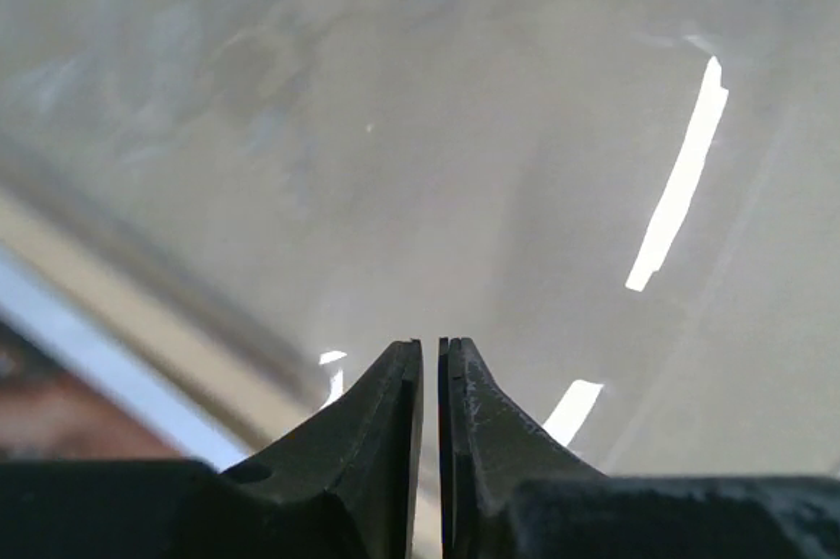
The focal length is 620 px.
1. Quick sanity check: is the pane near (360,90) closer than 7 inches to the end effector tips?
Yes
